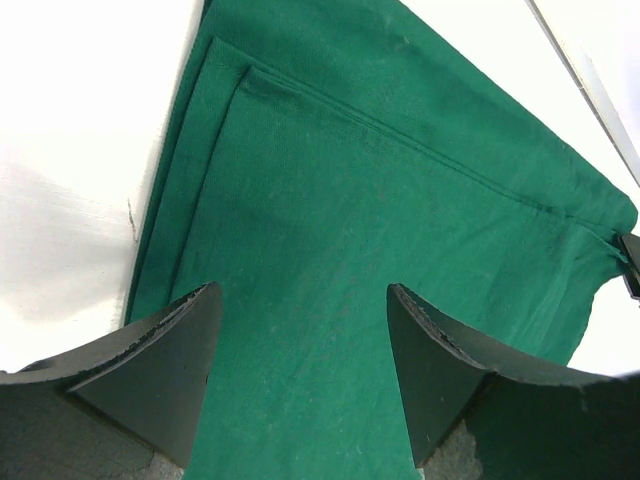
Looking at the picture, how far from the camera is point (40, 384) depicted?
2.13 inches

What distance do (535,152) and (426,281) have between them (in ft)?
0.436

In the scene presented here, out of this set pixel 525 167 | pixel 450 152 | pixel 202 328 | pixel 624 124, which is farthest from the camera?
pixel 624 124

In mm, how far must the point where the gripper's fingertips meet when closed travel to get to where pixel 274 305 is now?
50

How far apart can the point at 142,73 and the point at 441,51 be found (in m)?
0.148

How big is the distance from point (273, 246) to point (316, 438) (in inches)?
5.60

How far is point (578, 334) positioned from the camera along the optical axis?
1.785 ft

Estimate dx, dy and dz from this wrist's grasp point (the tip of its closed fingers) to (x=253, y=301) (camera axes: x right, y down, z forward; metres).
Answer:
(-0.025, 0.010, 0.037)

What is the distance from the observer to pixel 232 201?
0.536 ft

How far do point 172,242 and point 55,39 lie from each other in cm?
7.5

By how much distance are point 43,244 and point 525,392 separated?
5.71 inches

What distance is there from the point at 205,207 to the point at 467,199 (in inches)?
7.10

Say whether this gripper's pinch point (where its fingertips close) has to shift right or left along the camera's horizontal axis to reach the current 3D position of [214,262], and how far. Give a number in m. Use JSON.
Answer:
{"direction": "left", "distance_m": 0.039}

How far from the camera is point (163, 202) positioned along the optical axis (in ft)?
0.483

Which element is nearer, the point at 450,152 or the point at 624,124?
the point at 450,152

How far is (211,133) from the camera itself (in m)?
0.150

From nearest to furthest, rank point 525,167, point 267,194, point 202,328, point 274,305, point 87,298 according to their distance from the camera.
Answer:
1. point 202,328
2. point 87,298
3. point 267,194
4. point 274,305
5. point 525,167

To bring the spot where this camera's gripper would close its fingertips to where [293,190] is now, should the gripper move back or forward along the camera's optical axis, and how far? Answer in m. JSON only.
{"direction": "forward", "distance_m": 0.030}

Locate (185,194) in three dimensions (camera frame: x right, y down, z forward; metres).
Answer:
(-0.051, -0.019, 0.151)

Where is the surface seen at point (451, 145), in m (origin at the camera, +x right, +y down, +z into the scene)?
(0.080, -0.059, 0.234)

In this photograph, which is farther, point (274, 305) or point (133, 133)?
point (274, 305)

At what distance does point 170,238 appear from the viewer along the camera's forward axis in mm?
153

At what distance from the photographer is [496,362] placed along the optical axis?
7.4cm

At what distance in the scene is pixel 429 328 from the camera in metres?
0.097

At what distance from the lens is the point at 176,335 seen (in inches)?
4.01

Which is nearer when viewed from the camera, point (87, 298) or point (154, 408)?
point (154, 408)

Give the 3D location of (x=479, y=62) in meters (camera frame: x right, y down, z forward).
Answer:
(0.096, -0.108, 0.231)
